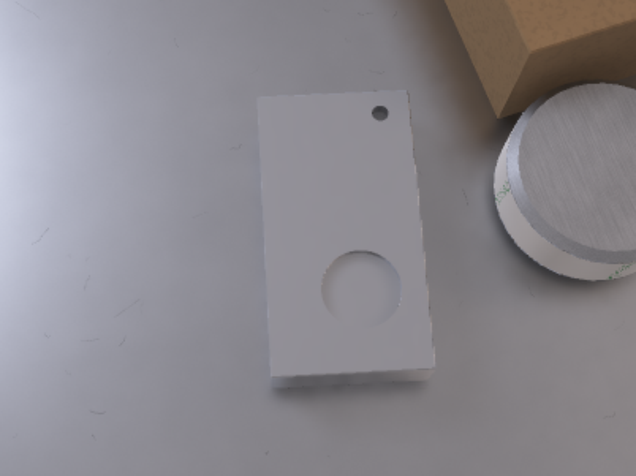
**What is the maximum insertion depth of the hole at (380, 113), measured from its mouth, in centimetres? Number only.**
0.6

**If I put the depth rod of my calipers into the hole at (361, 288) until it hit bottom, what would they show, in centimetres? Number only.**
0.3

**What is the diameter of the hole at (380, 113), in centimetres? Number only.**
0.7

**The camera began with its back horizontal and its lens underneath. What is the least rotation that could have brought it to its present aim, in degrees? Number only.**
18

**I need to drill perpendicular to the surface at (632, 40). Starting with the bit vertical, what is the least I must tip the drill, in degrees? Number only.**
90

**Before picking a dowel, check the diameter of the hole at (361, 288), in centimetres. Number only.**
3.4

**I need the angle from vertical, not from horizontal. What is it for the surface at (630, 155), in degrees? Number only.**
90

